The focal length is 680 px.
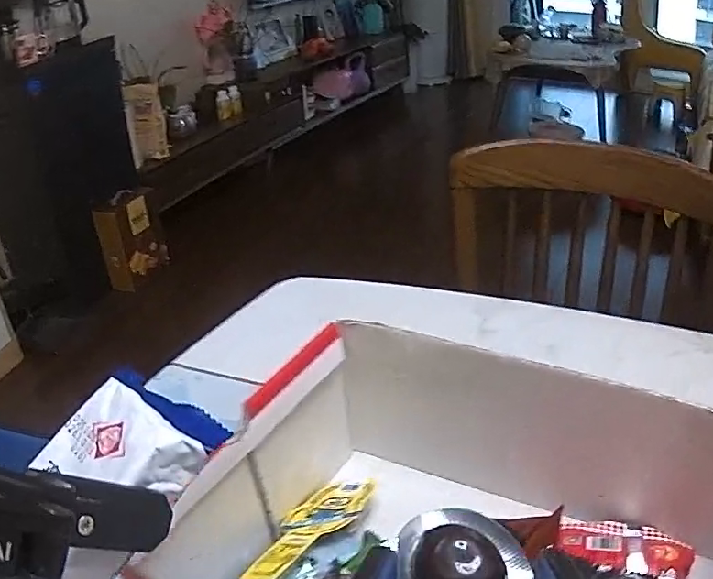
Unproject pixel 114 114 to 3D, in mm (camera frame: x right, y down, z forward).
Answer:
(-906, -664, 2376)

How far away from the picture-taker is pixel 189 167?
9.221 feet

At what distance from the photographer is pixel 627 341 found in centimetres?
57.0

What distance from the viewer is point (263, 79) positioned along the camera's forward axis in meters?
3.38

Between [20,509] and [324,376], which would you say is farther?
[324,376]

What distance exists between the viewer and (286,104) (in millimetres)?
3413

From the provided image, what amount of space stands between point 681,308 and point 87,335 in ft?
6.49

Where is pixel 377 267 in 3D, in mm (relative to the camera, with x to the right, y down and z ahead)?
(71, -79, 2416)

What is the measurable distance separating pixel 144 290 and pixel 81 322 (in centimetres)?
26.7

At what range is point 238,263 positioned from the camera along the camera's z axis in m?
2.55

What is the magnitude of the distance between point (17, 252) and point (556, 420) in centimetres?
238.8

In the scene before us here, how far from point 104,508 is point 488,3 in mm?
5104

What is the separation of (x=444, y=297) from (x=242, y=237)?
2156 mm

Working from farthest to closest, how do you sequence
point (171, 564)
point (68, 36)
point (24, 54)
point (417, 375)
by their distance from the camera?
point (68, 36)
point (24, 54)
point (417, 375)
point (171, 564)

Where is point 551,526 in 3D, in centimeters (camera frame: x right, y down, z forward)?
(9.8, 12.0, 32.4)

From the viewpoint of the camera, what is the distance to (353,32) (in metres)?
4.29

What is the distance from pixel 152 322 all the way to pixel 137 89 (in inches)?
39.39

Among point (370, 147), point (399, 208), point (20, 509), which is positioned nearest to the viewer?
point (20, 509)

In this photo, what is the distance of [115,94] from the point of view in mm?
2359

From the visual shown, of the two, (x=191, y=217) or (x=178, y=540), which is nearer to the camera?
(x=178, y=540)

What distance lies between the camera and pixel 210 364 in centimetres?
61.1

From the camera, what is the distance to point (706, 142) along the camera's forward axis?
2.11 metres

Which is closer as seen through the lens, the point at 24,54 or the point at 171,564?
the point at 171,564
